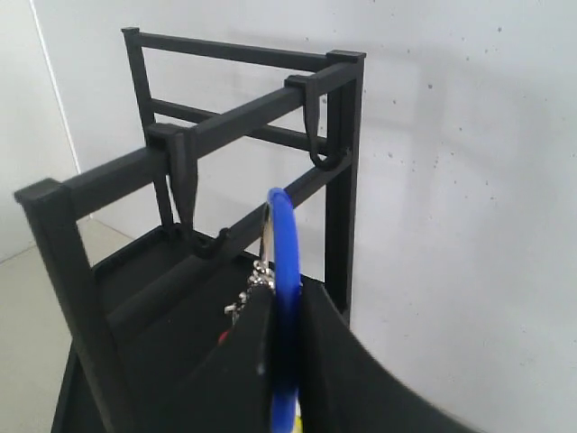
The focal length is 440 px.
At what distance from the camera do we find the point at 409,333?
474 mm

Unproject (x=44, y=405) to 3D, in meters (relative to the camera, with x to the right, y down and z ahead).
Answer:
(-0.277, 0.237, 0.512)

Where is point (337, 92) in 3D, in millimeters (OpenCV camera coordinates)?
(33, -69, 293)

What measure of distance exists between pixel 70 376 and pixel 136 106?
1.316 feet

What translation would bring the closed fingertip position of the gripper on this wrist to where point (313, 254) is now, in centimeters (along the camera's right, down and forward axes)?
(3.1, 3.5, 40.1)

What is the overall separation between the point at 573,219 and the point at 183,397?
0.349m

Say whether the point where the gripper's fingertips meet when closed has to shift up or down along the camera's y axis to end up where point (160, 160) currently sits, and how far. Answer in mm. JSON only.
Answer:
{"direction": "up", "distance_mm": 46}

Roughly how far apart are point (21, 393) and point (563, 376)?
574 mm

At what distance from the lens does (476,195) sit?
1.211 ft

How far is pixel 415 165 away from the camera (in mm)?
393

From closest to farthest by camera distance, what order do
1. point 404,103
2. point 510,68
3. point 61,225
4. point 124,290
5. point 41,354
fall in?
point 61,225 → point 510,68 → point 404,103 → point 124,290 → point 41,354

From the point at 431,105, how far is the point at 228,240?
8.93 inches

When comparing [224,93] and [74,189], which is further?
[224,93]

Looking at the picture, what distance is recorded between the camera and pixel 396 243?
438mm

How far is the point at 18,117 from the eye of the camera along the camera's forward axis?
2.375ft

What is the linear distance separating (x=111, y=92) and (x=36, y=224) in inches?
22.53

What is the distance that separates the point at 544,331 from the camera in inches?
15.00

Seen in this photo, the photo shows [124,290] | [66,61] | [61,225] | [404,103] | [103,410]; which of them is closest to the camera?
[61,225]

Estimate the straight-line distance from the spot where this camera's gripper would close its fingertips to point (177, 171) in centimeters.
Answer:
7.9

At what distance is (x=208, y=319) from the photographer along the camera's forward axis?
0.390 m

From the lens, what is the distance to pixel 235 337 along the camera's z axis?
0.287 ft

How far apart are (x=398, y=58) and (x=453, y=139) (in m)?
0.080

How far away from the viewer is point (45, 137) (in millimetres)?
766

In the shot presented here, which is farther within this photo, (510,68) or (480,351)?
(480,351)

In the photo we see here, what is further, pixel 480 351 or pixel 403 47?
pixel 480 351

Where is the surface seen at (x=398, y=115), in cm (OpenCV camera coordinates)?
(9.6, -7.1, 38.4)

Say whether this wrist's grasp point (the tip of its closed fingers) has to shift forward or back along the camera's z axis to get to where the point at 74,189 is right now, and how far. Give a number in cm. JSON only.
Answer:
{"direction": "forward", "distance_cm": 2.2}
